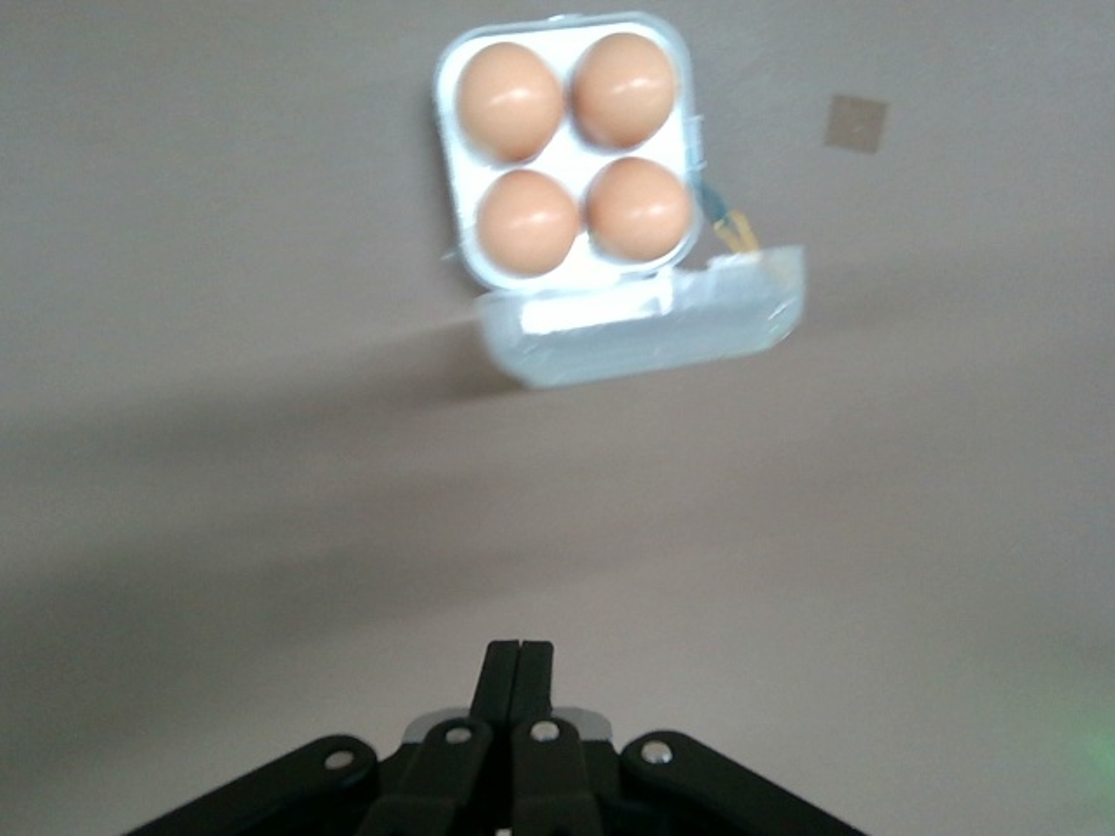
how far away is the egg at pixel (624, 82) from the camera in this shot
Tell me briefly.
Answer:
I'd say 0.252 m.
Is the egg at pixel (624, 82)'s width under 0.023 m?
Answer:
Nope.
